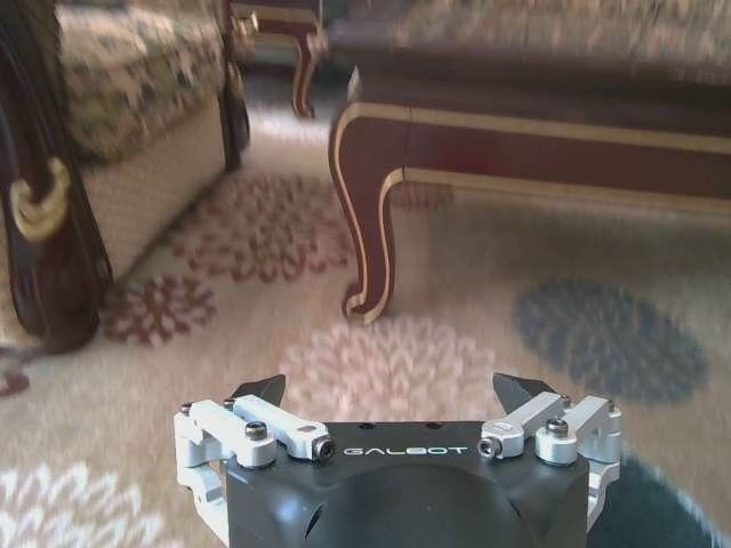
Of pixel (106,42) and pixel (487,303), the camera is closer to pixel (106,42).
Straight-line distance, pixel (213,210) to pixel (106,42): 20.4 in.
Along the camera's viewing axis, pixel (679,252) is 47.3 in out.
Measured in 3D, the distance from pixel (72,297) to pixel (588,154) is 32.6 in.
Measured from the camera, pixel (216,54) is 40.7 in away.
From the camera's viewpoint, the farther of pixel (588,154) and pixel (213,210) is pixel (213,210).
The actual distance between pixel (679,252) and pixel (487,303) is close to 25.3 in.
